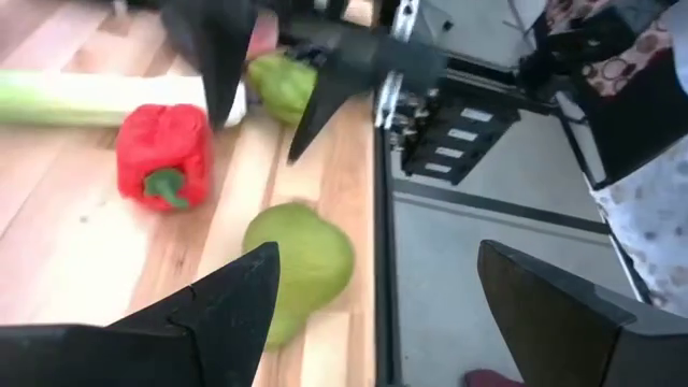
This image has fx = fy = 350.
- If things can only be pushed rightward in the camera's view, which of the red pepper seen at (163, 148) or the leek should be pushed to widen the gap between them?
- the red pepper
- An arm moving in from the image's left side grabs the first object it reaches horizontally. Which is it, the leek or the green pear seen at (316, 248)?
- the leek
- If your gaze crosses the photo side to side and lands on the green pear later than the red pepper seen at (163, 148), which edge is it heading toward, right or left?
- right
